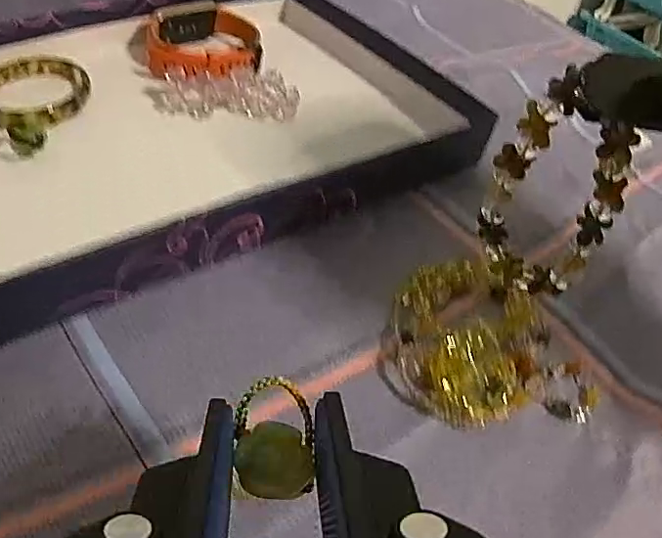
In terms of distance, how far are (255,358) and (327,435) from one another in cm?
9.5

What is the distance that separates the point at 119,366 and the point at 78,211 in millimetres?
78

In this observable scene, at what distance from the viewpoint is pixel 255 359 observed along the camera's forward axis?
0.660ft

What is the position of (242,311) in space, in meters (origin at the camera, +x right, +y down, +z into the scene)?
(-0.032, 0.015, 0.214)

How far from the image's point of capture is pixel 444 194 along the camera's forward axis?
290 mm

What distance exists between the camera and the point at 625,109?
0.146 m

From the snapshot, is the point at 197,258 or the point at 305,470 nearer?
the point at 305,470

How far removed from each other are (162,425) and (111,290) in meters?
0.052

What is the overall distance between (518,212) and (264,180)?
0.129 m

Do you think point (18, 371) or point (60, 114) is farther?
point (60, 114)

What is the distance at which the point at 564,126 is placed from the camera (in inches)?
14.77

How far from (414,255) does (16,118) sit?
0.196 m

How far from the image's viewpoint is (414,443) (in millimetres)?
190

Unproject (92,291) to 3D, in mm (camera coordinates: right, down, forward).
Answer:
(-80, 8, 191)

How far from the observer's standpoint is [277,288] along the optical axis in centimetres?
22.6

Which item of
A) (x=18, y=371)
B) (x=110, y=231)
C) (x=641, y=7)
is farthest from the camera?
(x=641, y=7)

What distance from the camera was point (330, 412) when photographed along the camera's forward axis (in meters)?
0.116

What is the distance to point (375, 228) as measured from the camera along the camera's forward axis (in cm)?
26.1

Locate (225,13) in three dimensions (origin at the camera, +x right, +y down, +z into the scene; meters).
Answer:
(-0.062, -0.158, 0.341)

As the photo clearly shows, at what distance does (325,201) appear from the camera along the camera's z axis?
0.802ft

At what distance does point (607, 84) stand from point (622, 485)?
0.456ft

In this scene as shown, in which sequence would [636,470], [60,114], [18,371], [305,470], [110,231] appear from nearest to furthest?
[305,470], [18,371], [636,470], [110,231], [60,114]

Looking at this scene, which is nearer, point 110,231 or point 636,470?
point 636,470
